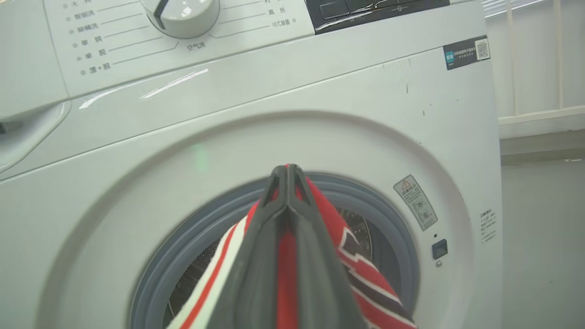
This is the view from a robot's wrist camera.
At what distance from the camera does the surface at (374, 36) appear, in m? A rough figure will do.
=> 0.21m.
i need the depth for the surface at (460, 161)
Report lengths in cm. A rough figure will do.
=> 25cm.
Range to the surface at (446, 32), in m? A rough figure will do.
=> 0.22m.
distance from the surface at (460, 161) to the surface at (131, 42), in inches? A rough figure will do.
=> 13in.
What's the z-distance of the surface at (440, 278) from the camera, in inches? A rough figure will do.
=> 12in.
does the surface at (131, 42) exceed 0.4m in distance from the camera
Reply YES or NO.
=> NO.
